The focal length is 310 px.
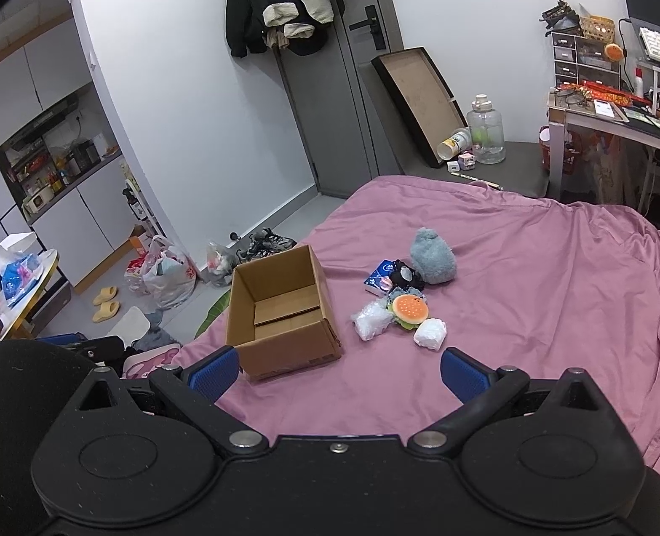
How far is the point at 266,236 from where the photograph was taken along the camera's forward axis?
154.3cm

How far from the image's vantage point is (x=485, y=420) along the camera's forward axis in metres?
0.061

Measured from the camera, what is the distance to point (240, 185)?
162.5cm

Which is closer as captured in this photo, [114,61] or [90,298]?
[114,61]

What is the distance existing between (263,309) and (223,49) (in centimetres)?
143.4

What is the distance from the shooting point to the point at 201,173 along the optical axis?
1.440m

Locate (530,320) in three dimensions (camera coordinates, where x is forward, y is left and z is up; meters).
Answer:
(0.407, -0.308, -0.080)

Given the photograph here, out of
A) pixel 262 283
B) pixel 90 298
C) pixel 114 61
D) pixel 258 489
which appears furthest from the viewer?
pixel 90 298

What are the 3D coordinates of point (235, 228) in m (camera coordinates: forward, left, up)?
(1.682, 0.525, 0.218)

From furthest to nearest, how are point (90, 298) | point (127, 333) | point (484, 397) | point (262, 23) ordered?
point (90, 298) > point (127, 333) > point (262, 23) > point (484, 397)

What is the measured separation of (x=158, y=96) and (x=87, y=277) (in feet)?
5.781

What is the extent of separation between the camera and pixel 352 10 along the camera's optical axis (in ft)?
3.430

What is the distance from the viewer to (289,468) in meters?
0.048

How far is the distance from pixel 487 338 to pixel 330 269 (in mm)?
343

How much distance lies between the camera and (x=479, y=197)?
67.9 cm

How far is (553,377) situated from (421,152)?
84.2 cm

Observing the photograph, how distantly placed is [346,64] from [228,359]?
154.7 cm

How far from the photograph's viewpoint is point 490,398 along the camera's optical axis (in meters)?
0.069

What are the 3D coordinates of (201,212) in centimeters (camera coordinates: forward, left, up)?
(150.0, 65.8, 28.8)

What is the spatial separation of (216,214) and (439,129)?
3.806 feet

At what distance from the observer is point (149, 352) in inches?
45.89

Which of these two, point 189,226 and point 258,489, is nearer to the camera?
point 258,489

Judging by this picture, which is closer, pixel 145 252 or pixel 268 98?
pixel 268 98
